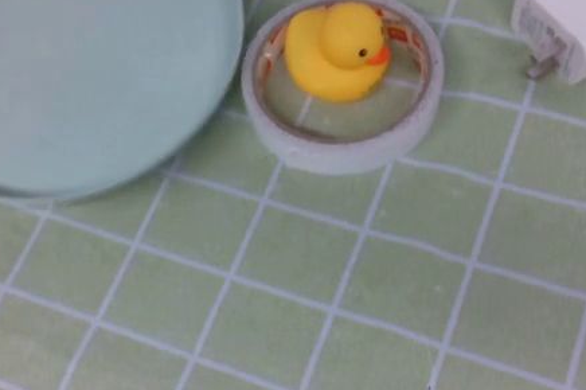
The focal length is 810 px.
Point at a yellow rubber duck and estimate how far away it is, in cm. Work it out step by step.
Location: (336, 51)
Edges: (286, 63), (388, 44)
Size in pixels = √((388 - 286)² + (63 - 44)²) = 104 px
Physical size ≈ 4.5 cm
Distance from the camera = focal length × physical size / size in pixels = 810 × 4.5 / 104 = 35.0 cm
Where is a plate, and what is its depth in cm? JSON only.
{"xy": [67, 49], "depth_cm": 39.6}
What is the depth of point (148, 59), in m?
0.387
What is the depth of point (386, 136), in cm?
33.7
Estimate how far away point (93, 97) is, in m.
0.382
